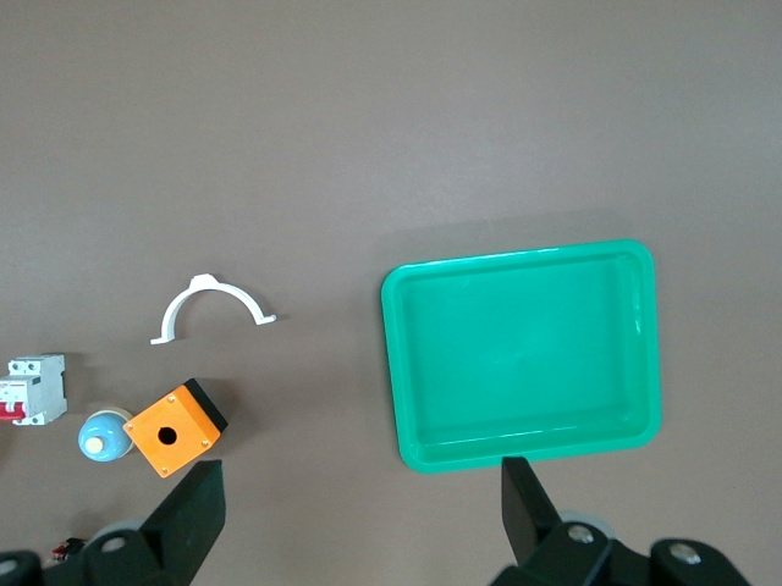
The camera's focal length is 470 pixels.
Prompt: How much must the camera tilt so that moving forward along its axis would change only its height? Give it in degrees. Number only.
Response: 6

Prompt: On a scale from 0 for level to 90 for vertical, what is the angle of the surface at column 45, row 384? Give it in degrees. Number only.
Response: 89

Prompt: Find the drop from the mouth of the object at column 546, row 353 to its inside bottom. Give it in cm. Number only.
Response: 2

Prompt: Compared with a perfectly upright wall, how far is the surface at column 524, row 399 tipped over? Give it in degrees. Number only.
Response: 90

